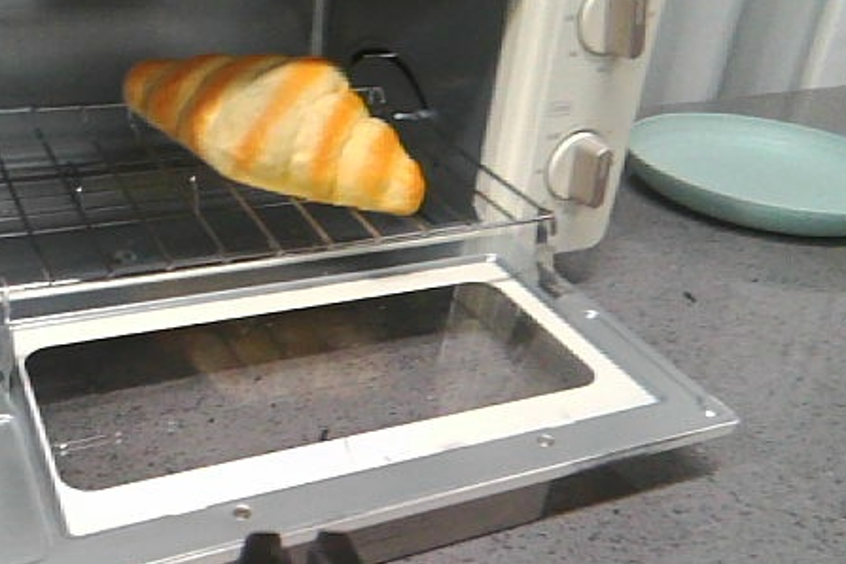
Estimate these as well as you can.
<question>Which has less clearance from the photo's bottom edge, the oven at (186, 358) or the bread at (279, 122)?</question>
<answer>the oven</answer>
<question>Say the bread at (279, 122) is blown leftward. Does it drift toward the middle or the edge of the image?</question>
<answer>the edge</answer>
